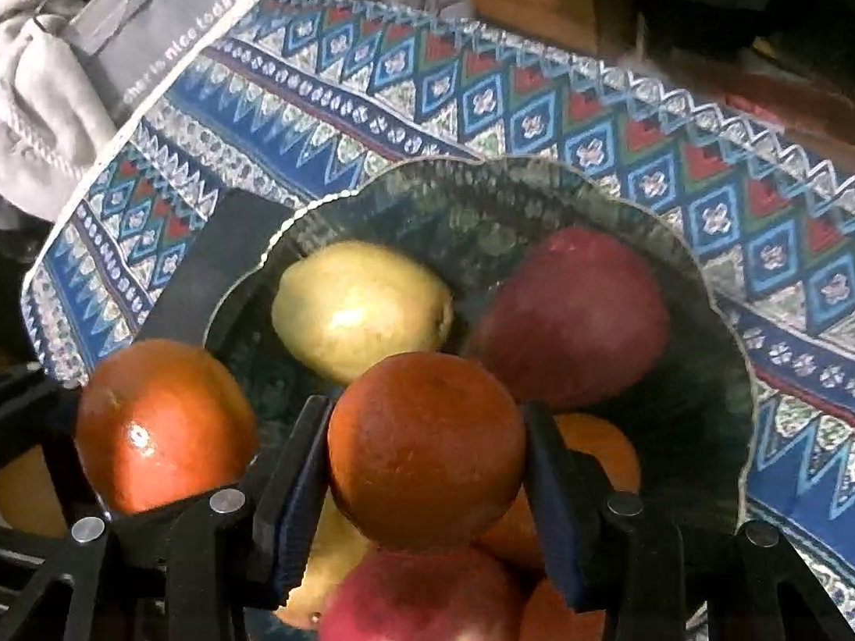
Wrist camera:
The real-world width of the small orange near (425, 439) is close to 4.2 cm.
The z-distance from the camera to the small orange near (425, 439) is 9.2 cm.
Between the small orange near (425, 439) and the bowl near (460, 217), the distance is 15.4 cm.
